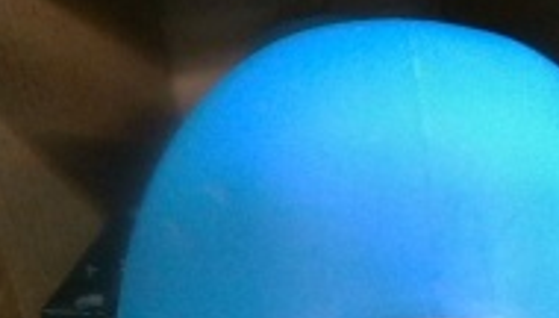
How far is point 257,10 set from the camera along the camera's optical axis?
21.2 cm

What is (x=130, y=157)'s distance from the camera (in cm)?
15.0

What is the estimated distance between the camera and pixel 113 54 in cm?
15.3

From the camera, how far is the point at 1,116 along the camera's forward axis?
9.4 cm

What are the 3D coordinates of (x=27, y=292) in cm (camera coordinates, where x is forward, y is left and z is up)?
(8.5, 3.4, -1.8)

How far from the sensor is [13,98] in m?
0.098

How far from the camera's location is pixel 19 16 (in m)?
0.106

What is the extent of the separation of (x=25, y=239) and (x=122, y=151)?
5.9 cm

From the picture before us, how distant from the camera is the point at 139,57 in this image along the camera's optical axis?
17.7cm

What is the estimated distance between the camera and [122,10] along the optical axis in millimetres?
168

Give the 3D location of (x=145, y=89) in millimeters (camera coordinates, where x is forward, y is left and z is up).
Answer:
(178, 37, 19)

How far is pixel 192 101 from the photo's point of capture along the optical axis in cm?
21.7

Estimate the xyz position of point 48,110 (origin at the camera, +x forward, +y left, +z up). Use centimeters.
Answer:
(11.0, 3.9, 0.8)
